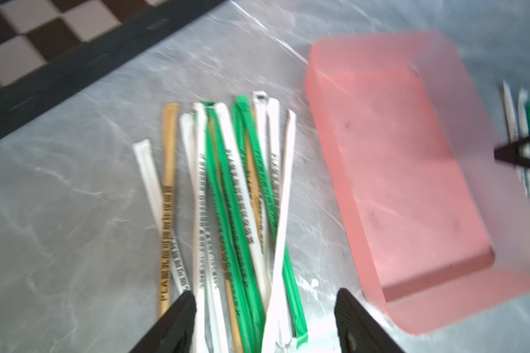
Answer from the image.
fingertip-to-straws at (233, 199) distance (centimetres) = 12.1
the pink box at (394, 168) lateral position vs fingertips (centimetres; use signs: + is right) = 14.6
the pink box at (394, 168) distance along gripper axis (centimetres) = 16.0
